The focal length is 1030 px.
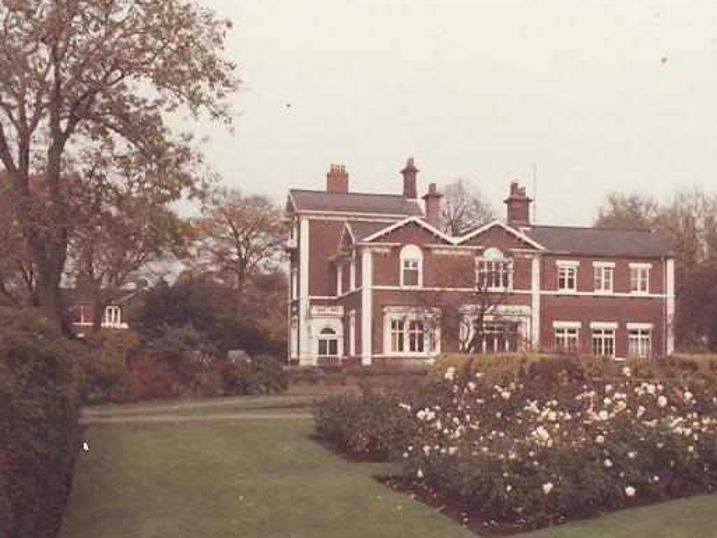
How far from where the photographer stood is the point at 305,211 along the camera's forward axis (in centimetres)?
4233

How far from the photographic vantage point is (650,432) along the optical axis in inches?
413

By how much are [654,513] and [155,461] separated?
6.76 m

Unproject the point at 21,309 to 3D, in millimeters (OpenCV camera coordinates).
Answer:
(-3866, 467, 12065)

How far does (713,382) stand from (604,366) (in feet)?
11.4

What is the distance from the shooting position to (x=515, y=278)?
1777 inches

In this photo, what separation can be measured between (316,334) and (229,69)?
23925 mm

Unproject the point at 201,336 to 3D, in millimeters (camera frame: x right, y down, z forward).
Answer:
(-4657, 2008, 31007)

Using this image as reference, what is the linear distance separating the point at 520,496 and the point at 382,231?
3343 centimetres

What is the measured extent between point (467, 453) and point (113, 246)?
16548 millimetres

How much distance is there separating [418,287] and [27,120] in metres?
23.0

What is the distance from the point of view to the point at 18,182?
22678 millimetres

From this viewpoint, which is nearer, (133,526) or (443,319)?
(133,526)

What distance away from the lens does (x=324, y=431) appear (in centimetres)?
1580

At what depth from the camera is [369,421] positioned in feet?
47.4

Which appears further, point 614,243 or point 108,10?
point 614,243

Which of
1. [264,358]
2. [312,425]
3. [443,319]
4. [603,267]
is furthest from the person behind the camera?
[603,267]

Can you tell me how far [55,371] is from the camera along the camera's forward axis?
11.2 m

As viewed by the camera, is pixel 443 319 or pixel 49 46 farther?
pixel 443 319

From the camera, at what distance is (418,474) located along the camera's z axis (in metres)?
11.2

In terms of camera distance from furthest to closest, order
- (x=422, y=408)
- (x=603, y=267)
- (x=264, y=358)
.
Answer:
(x=603, y=267), (x=264, y=358), (x=422, y=408)

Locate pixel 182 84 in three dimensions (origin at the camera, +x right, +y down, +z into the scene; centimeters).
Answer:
(-390, -410, 2306)

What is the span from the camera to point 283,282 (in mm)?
62288
